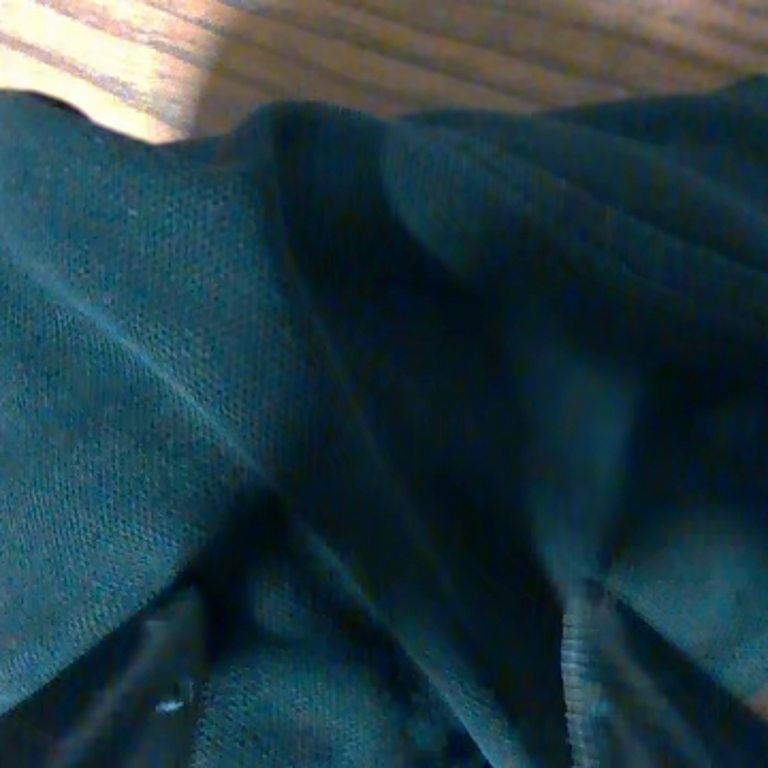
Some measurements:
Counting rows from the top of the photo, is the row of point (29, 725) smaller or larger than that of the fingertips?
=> larger
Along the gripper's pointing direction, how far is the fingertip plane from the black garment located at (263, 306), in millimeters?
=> 7 millimeters
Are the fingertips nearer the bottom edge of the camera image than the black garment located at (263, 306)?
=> yes
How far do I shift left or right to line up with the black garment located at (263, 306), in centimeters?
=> 1.5 centimeters to the left
